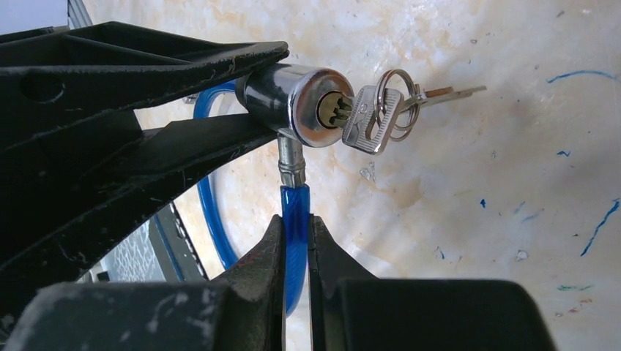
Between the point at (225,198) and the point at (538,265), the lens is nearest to the point at (538,265).
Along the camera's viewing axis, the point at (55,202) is 107mm out.
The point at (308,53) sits 198mm from the camera.
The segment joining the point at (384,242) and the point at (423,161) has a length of 54mm.
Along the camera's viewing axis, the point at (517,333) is 31mm out.
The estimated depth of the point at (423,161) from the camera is 157mm.
